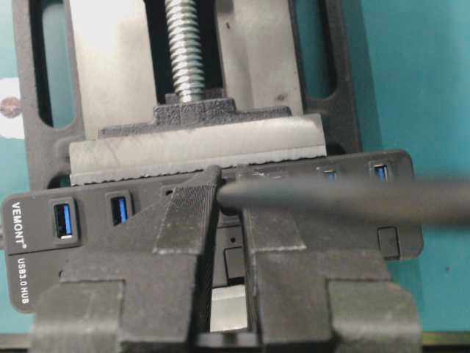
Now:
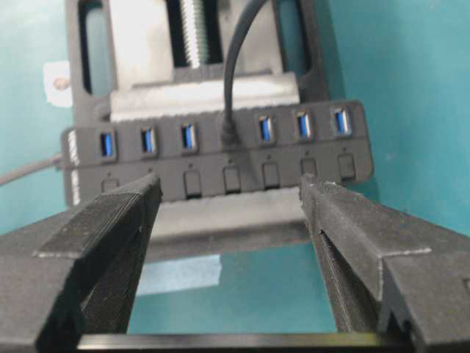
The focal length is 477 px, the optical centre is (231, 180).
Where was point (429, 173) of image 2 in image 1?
out of view
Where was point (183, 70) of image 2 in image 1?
[170, 107]
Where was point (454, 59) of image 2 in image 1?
out of view
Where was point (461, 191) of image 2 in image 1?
out of view
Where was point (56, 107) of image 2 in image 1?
[5, 138]
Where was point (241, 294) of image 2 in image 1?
out of view
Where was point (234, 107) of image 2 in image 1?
[240, 161]
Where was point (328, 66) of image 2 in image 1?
[357, 81]
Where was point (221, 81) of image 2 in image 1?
[221, 124]
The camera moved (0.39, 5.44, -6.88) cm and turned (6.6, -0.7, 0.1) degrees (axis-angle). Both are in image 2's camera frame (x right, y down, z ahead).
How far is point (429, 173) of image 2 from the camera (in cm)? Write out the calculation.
Same point in image 1: out of view, so can't triangulate
Estimated depth: about 31.8 cm
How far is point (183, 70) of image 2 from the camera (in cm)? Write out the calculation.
Same point in image 1: (170, 107)
Lens distortion: small
With the camera's turn undone = (170, 107) rotated by (-6.6, 0.7, -0.1) degrees = (176, 163)
Disparity in y = 163 - 70 = 93 px
Pixels from centre = 163 - 180 = -17 px
Depth = (focal length * move down - pixels from centre * move ahead) / disparity = (477 * 5.44 - (-17) * (-6.88)) / 93 = (2594.88 - 116.96) / 93 = 2477.92 / 93 = 26.6 cm
